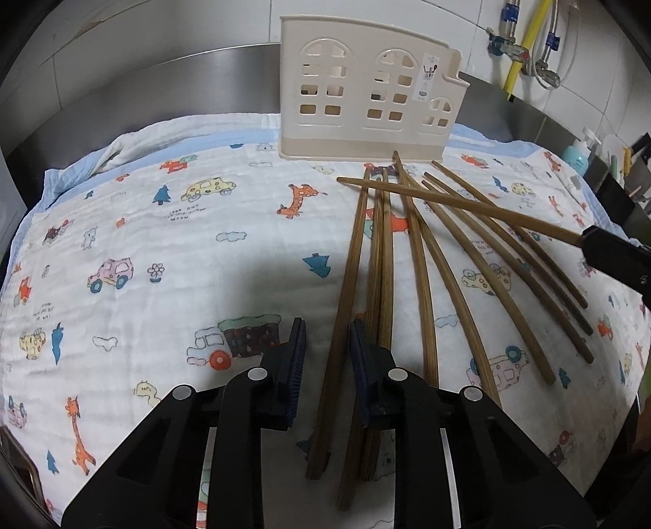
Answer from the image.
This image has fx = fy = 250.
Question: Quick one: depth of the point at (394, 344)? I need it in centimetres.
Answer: It's about 12.7 cm away.

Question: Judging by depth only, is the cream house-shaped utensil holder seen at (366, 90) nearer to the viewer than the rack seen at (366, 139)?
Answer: Yep.

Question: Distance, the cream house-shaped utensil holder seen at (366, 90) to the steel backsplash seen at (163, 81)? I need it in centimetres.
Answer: About 24.1 cm, straight-line.

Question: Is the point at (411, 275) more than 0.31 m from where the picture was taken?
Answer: Nope.

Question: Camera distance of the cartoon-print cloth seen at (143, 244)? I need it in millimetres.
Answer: About 150 mm from the camera.

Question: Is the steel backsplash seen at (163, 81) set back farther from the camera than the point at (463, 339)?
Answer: Yep.

